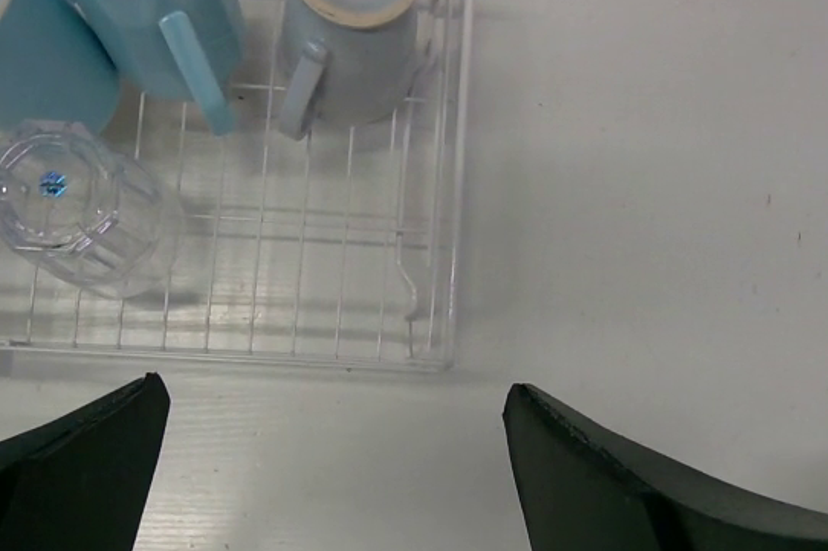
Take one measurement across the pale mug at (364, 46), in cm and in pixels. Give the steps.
Physical size ~ 7.6 cm
Endpoints: (281, 46), (416, 46)
Size in the image = 416 - 281 = 135 px
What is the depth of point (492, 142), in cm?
42.5
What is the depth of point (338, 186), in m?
0.416
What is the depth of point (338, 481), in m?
0.403
